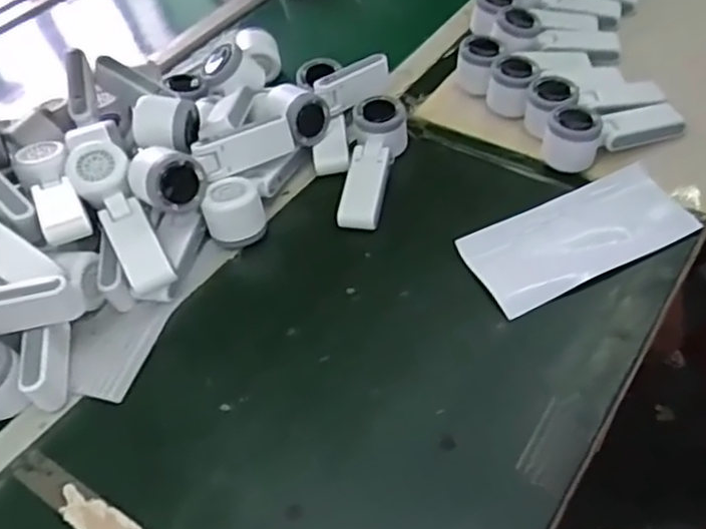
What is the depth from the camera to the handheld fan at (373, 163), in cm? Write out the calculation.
Opposite edges: (385, 95), (364, 230)
Actual size parallel to the image plane: about 15.1 cm
Size in pixels = sqrt((385 - 364)^2 + (230 - 95)^2) = 137 px
Focal length: about 680 px
Distance = focal length * actual size / size in pixels = 680 * 15.1 / 137 = 74.9 cm
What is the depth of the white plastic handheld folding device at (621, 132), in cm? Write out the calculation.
Opposite edges: (542, 139), (681, 134)
Actual size parallel to the image plane: about 15.3 cm
Size in pixels = sqrt((681 - 542)^2 + (139 - 134)^2) = 139 px
Distance = focal length * actual size / size in pixels = 680 * 15.3 / 139 = 74.8 cm
